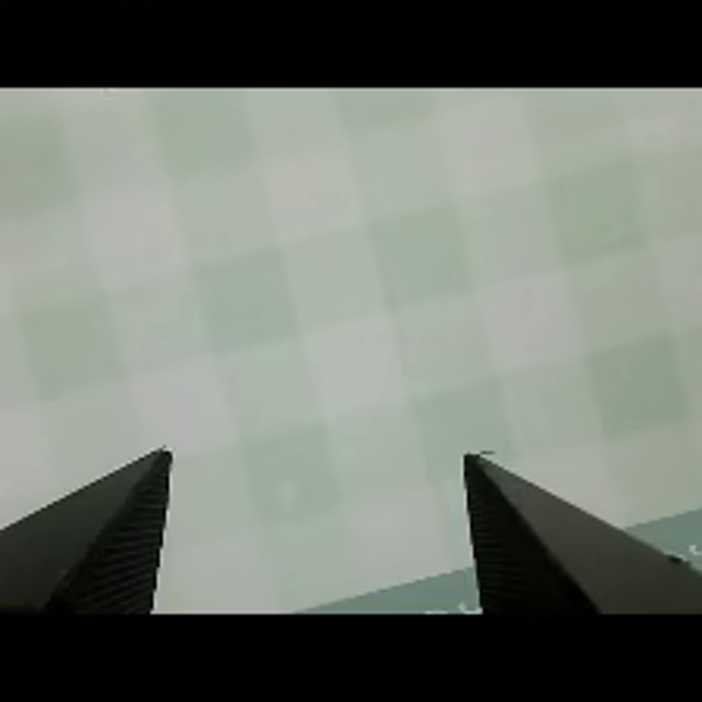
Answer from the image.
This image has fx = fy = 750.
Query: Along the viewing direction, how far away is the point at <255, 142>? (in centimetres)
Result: around 31.8 centimetres
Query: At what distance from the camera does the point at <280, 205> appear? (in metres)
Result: around 0.319 metres
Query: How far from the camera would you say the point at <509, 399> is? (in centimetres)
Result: around 32.3 centimetres
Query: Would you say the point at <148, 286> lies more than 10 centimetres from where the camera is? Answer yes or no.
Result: yes
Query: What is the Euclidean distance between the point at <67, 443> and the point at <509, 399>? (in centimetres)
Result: around 19.0 centimetres
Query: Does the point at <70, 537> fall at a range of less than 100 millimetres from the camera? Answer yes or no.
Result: yes
